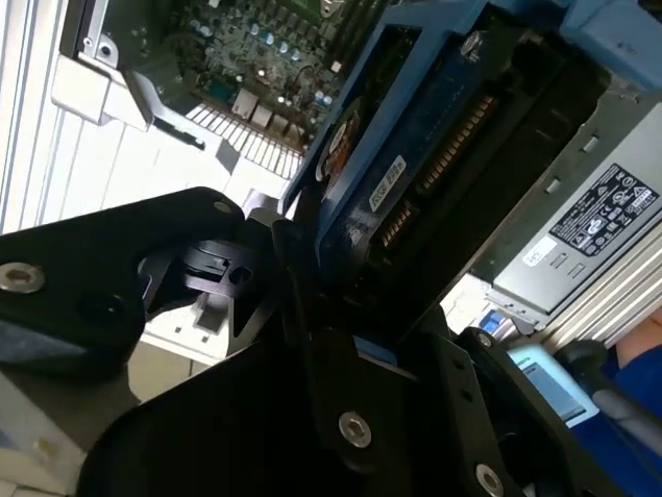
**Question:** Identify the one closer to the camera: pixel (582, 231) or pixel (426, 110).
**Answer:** pixel (426, 110)

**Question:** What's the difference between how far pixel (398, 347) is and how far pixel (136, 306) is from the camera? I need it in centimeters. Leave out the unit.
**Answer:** 3.5

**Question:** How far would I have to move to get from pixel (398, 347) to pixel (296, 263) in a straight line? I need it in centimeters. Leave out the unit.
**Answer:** 3.3

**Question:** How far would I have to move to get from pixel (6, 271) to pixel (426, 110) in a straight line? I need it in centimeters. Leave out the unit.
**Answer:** 8.8

